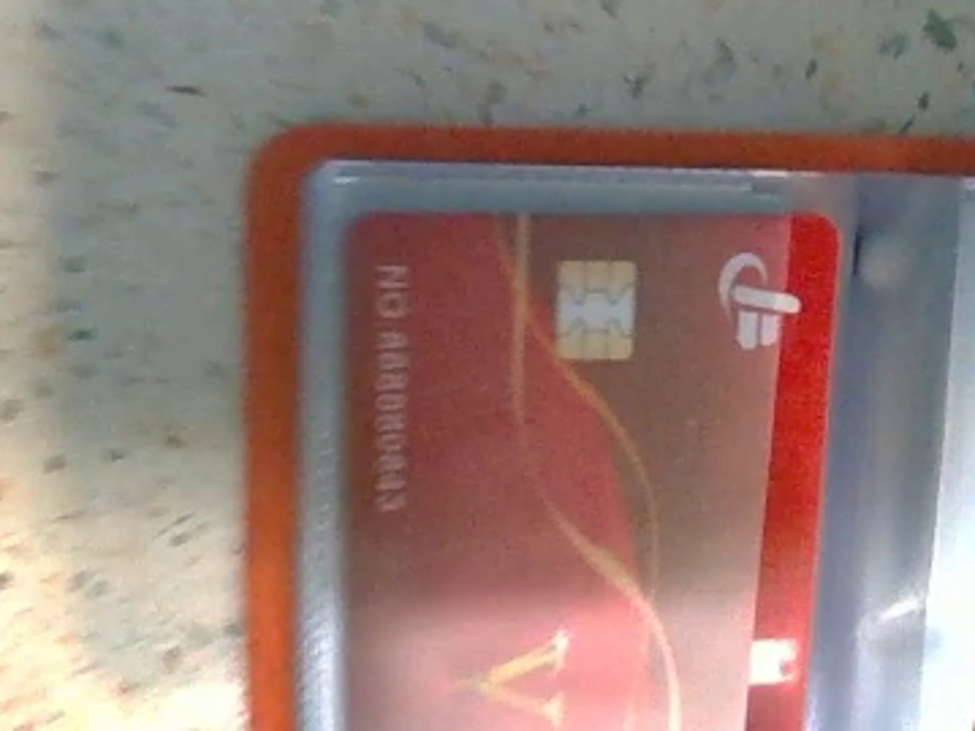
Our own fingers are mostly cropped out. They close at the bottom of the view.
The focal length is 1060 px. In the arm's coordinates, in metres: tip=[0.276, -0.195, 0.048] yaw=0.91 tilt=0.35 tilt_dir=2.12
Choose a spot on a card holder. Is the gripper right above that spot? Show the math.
Card holder: at (270, 536)
Spot straight below the gripper: (422, 588)
Offset right in the image ~ -0.017 m
Offset up in the image ~ 0.003 m
Image right, in the arm's axes = (cos(yaw), sin(yaw)) = (cos(0.91), sin(0.91)) = (0.614, 0.790)
Image up, in the arm's axes = (-sin(yaw), cos(yaw)) = (-0.790, 0.614)
Move = offset right * image right + offset up * image up = -0.017 * (0.614, 0.790) + 0.003 * (-0.790, 0.614) = (-0.013, -0.012) m
Target = tip + move = (0.276, -0.195) + (-0.013, -0.012) = (0.263, -0.207) m
Distance to move = sqrt((-0.013)**2 + (-0.012)**2) = 0.018 m
Lined up (within 0.02 m)? 0.018 < 0.02, so yes
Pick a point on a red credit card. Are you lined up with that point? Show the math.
Red credit card: at (560, 566)
Spot straight below the gripper: (422, 588)
Offset right in the image ~ 0.015 m
Offset up in the image ~ 0.002 m
Image right, in the arm's axes = (cos(yaw), sin(yaw)) = (cos(0.91), sin(0.91)) = (0.614, 0.790)
Image up, in the arm's axes = (-sin(yaw), cos(yaw)) = (-0.790, 0.614)
Move = offset right * image right + offset up * image up = 0.015 * (0.614, 0.790) + 0.002 * (-0.790, 0.614) = (0.008, 0.013) m
Target = tip + move = (0.276, -0.195) + (0.008, 0.013) = (0.284, -0.182) m
Distance to move = sqrt(0.008**2 + 0.013**2) = 0.015 m
Lined up (within 0.02 m)? 0.015 < 0.02, so yes
